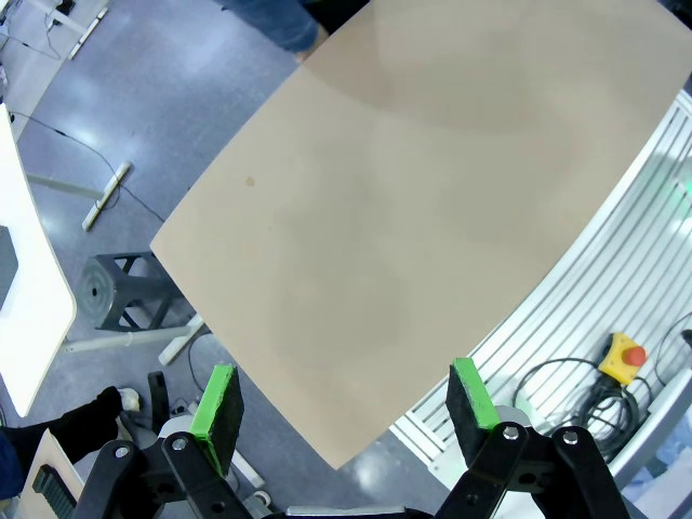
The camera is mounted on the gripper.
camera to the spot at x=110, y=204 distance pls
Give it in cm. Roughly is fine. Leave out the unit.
196
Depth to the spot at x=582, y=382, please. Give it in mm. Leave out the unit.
663
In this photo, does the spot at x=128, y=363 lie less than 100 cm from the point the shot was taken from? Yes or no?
no
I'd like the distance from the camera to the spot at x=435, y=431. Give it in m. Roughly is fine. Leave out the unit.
0.74
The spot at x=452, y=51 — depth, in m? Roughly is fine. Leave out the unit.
0.64
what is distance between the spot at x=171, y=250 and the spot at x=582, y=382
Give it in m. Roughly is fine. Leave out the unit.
0.88
